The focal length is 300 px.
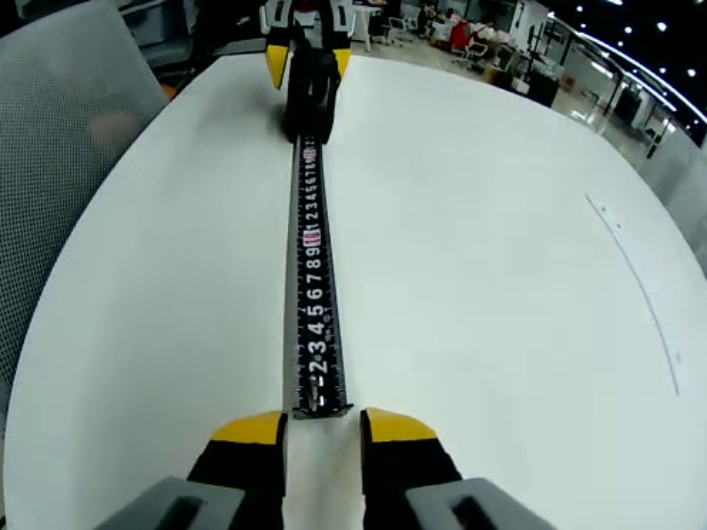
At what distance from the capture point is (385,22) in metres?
3.57

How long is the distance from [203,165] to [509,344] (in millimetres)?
276

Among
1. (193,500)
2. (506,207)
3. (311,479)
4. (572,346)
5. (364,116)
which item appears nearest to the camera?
(193,500)

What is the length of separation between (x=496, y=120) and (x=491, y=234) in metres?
0.31

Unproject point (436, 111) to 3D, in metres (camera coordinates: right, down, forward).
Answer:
(0.123, -0.218, 0.381)

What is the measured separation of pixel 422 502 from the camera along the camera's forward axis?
0.05 m

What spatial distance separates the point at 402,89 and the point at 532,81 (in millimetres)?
4532

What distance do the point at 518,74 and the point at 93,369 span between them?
16.398ft

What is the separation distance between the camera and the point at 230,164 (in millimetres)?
236

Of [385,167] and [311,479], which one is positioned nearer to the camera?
[311,479]

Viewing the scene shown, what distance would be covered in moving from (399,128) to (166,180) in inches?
9.89

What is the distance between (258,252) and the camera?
18.3 centimetres

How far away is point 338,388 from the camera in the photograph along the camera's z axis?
0.12m

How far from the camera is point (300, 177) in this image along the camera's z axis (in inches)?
8.59

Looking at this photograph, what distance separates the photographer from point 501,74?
10.862 ft

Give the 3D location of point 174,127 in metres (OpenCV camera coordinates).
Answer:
(-0.199, -0.159, 0.273)

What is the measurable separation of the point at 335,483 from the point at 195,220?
0.614 ft

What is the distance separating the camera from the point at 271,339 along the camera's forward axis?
150 mm

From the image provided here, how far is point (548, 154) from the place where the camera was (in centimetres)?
38.4

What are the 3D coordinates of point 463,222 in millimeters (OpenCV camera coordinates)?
(90, -34, 233)

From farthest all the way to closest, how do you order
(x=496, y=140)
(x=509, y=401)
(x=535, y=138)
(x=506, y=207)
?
(x=535, y=138)
(x=496, y=140)
(x=506, y=207)
(x=509, y=401)

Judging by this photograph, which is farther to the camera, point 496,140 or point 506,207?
point 496,140

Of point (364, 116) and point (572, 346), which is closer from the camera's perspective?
point (572, 346)
